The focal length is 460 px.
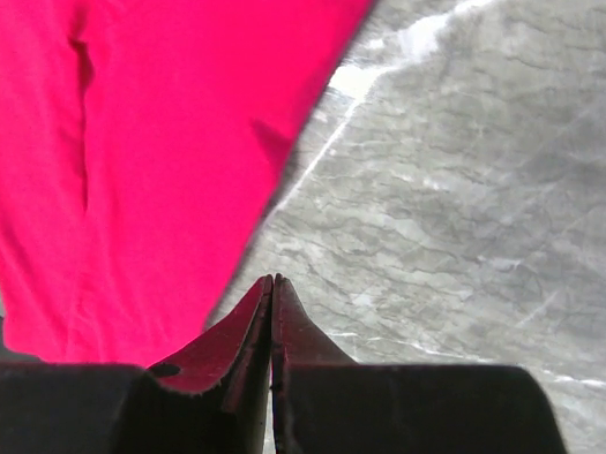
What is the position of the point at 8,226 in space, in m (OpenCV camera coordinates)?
(-0.235, 0.000, 0.353)

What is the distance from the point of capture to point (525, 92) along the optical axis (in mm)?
164

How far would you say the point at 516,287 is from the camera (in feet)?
0.684

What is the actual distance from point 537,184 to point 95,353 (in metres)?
0.376

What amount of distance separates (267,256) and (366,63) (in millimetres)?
127

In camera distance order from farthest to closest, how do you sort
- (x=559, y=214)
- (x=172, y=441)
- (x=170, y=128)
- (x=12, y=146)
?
(x=12, y=146) → (x=170, y=128) → (x=559, y=214) → (x=172, y=441)

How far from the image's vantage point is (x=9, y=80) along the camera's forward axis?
0.875ft

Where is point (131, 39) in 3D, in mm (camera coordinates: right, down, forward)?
(-82, -90, 214)

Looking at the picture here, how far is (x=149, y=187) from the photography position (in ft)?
0.848

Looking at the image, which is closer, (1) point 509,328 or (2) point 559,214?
(2) point 559,214

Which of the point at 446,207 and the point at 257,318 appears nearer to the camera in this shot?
the point at 257,318

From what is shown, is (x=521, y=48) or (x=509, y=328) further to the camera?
(x=509, y=328)

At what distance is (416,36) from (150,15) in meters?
0.118

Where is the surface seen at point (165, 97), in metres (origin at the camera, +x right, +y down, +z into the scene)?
(-0.067, -0.063, 0.219)

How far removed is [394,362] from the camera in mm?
269

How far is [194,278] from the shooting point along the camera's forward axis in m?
0.289

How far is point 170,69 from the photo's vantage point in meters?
0.212

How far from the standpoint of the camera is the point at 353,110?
195 millimetres

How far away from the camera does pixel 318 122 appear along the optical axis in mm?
205

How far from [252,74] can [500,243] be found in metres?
0.131

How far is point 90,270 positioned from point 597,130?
320 mm

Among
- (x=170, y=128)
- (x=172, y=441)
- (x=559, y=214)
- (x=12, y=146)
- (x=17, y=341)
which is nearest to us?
(x=172, y=441)

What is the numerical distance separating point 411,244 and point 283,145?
0.077 metres
